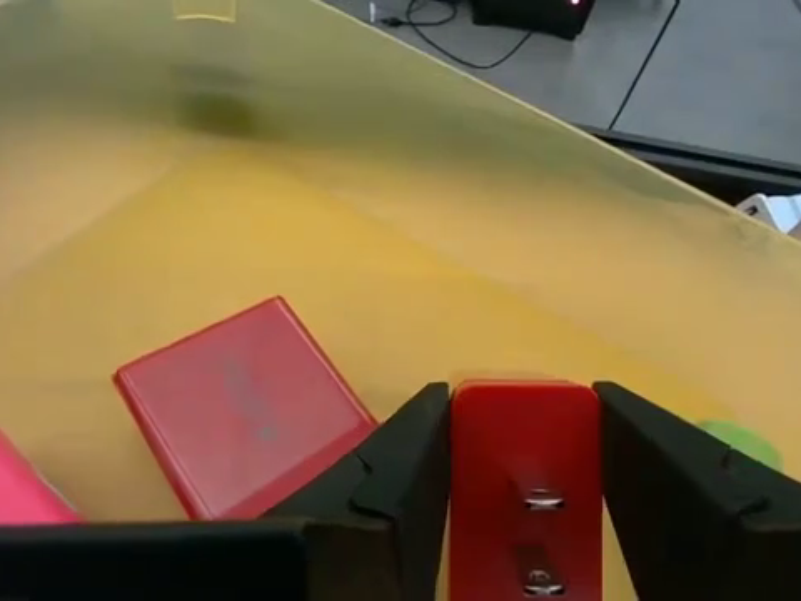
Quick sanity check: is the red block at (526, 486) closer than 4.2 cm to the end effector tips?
yes
